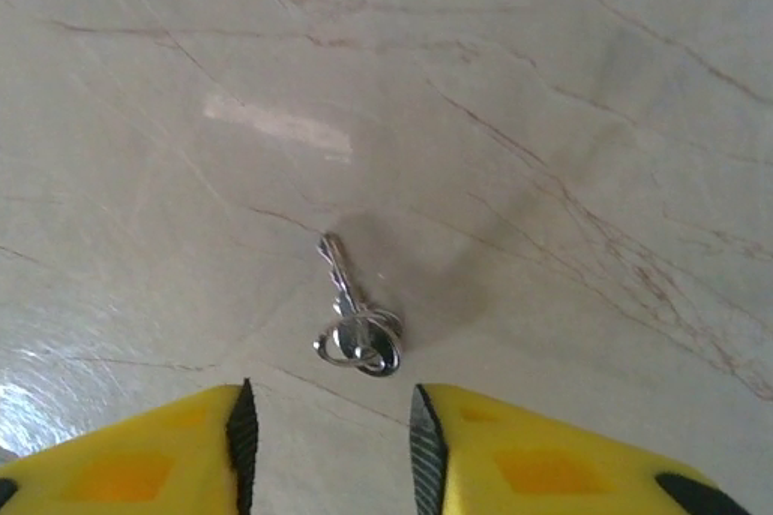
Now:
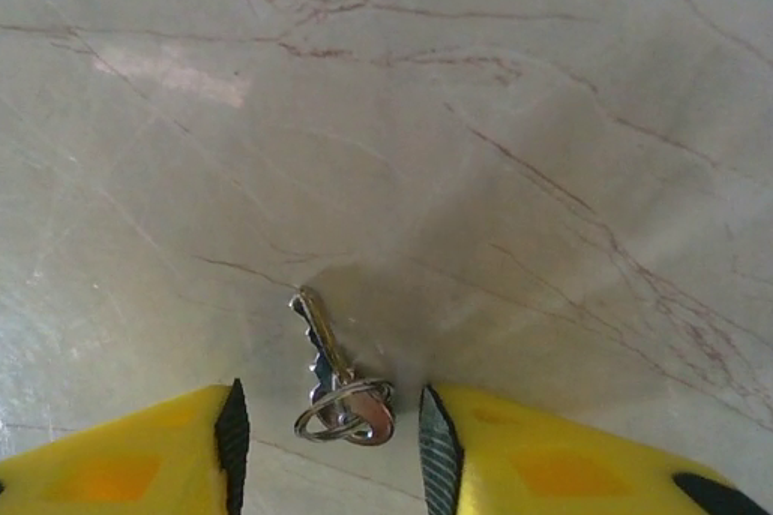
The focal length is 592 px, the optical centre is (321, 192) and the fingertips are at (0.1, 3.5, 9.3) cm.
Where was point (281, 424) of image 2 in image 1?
[313, 359]
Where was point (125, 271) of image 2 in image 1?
[197, 221]
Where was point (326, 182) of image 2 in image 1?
[343, 144]
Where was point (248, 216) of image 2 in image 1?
[287, 174]
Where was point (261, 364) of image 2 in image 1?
[297, 302]
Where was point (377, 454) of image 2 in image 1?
[390, 388]
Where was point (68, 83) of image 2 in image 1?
[163, 71]
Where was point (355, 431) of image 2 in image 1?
[369, 363]
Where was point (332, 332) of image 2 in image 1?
[351, 272]
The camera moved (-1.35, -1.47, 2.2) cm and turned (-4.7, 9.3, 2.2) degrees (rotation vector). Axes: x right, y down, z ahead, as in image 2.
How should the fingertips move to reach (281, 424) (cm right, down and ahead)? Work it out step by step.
Same point in image 1: (313, 359)
Lens distortion: small
With the camera's turn undone = (313, 359) rotated by (4.7, -9.3, -2.2) degrees = (222, 312)
Shift in y = 312 - 424 = -112 px
Pixels from centre = 312 - 192 = 120 px
Depth = (focal length × move down - pixels from centre × move ahead) / shift = (592 × (-1.47) - 120 × 2.2) / (-112) = (-870.24 - 264) / (-112) = -1134.24 / (-112) = 10.1 cm
Right of the camera = (x - centre x) × depth / focal length = (281 - 321) × 10.1 / 592 = -0.7 cm
Down from the camera = (y - centre y) × depth / focal length = (424 - 192) × 10.1 / 592 = 4.0 cm
Offset = (right, down, depth) - fingertips = (-0.7, 4.0, 10.1) - (0.1, 3.5, 9.3) = (-0.8, 0.5, 0.8) cm
Between the fingers? maybe
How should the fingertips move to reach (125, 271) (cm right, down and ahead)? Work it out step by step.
Same point in image 1: (197, 221)
Lens distortion: small
With the camera's turn undone = (197, 221) rotated by (4.7, -9.3, -2.2) degrees = (93, 179)
Shift in y = 179 - 271 = -92 px
Pixels from centre = 179 - 192 = -13 px
Depth = (focal length × move down - pixels from centre × move ahead) / shift = (592 × (-1.47) - (-13) × 2.2) / (-92) = (-870.24 - (-28.6)) / (-92) = -841.64 / (-92) = 9.1 cm
Right of the camera = (x - centre x) × depth / focal length = (125 - 321) × 9.1 / 592 = -3.0 cm
Down from the camera = (y - centre y) × depth / focal length = (271 - 192) × 9.1 / 592 = 1.2 cm
Offset = (right, down, depth) - fingertips = (-3.0, 1.2, 9.1) - (0.1, 3.5, 9.3) = (-3.1, -2.3, -0.2) cm
Between the fingers? no
